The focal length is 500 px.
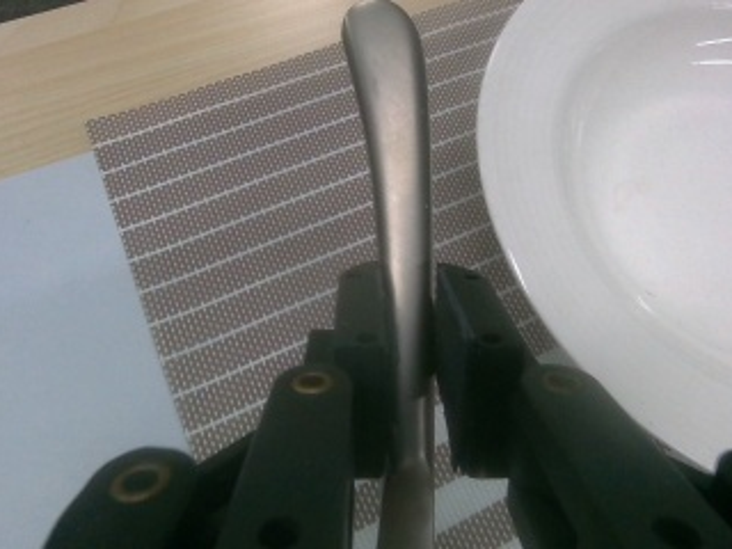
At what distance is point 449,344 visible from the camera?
83 mm

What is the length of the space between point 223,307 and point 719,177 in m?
0.191

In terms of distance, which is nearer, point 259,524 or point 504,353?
point 259,524

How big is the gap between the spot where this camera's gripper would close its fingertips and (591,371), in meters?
0.058

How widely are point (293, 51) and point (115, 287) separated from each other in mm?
132

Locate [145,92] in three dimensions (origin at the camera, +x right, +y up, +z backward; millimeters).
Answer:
(-87, 72, -195)

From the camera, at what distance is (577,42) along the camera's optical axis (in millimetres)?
176

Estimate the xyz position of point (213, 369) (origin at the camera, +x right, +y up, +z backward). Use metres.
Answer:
(-0.049, -0.031, -0.161)

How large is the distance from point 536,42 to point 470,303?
5.06 inches

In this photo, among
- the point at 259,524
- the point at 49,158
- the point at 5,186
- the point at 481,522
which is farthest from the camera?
the point at 49,158

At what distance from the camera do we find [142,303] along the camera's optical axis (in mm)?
167

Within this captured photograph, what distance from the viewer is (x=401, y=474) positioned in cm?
8.7

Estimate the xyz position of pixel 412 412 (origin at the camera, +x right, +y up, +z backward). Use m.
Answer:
(0.008, -0.025, -0.089)

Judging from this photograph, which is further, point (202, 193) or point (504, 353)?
point (202, 193)

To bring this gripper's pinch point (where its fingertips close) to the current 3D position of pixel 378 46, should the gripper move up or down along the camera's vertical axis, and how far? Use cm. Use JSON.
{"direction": "up", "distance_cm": 5.4}

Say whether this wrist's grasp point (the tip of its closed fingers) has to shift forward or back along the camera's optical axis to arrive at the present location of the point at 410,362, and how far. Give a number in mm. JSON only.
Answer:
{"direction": "back", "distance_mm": 23}

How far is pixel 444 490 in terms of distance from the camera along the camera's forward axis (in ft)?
0.501

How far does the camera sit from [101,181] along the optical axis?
0.592 ft

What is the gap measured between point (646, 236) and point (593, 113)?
0.049m

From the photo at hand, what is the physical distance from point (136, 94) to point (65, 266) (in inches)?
2.95

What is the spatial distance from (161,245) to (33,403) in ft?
0.209

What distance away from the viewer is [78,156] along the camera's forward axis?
0.183m

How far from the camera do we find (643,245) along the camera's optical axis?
0.177 m

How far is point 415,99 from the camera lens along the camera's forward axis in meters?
0.101

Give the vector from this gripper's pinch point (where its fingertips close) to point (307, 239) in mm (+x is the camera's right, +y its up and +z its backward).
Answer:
(-29, 20, -64)

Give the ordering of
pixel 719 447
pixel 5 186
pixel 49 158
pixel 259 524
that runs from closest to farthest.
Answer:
pixel 259 524 < pixel 719 447 < pixel 5 186 < pixel 49 158

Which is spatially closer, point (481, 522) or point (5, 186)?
point (481, 522)
